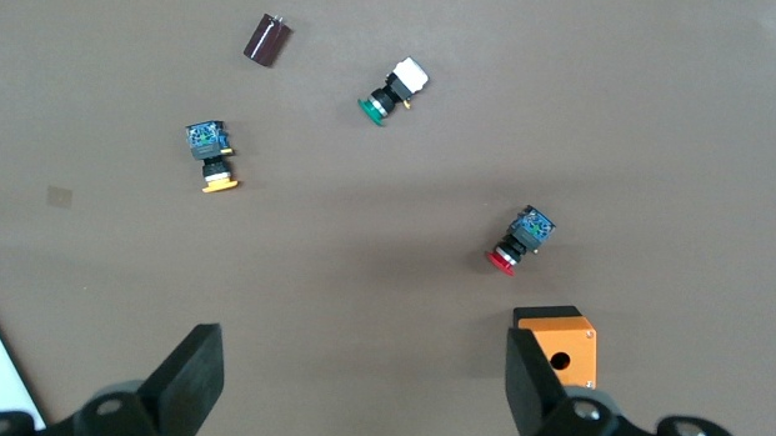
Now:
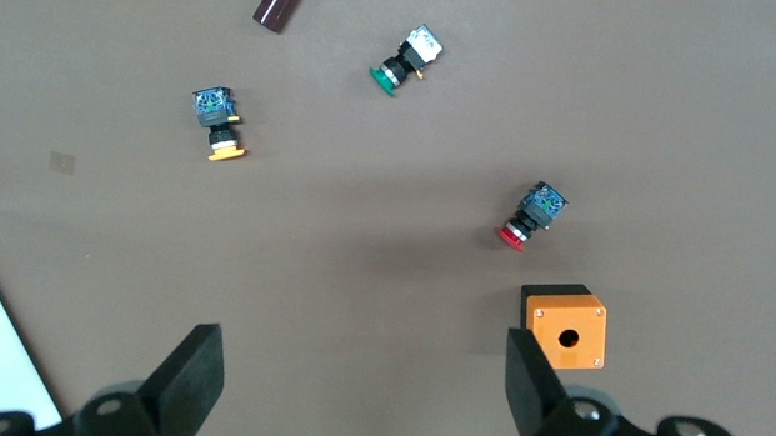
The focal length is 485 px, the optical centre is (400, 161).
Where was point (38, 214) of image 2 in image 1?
[35, 248]
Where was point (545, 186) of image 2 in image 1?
[533, 211]
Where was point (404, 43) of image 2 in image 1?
[391, 74]
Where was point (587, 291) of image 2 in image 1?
[578, 313]
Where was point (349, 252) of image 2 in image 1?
[342, 279]
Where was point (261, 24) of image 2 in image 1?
[251, 59]
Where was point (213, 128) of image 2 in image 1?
[206, 160]
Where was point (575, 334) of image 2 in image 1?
[566, 356]
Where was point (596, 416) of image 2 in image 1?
on the gripper
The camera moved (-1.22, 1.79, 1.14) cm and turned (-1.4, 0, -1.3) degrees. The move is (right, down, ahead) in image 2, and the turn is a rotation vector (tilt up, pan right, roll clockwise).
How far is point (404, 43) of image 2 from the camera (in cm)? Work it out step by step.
In image 1: (391, 74)
Lens distortion: small
With the camera's turn undone = (391, 74) rotated by (1.4, 0, 1.3) degrees = (393, 62)
Disparity in y = 62 - 43 = 19 px
Pixels from centre = 62 - 161 = -99 px
Depth = (focal length × move down - pixels from centre × move ahead) / disparity = (485 × 1.79 - (-99) × 1.14) / 19 = (868.15 - (-112.86)) / 19 = 981.01 / 19 = 51.6 cm
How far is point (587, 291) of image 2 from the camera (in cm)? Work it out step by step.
In image 1: (578, 313)
Lens distortion: small
With the camera's turn undone = (578, 313) rotated by (1.4, 0, 1.3) degrees = (573, 304)
Disparity in x = 573 - 587 = -14 px
Pixels from centre = 573 - 400 = 173 px
Depth = (focal length × move right - pixels from centre × move ahead) / disparity = (485 × (-1.22) - 173 × 1.14) / (-14) = (-591.7 - 197.22) / (-14) = -788.92 / (-14) = 56.4 cm
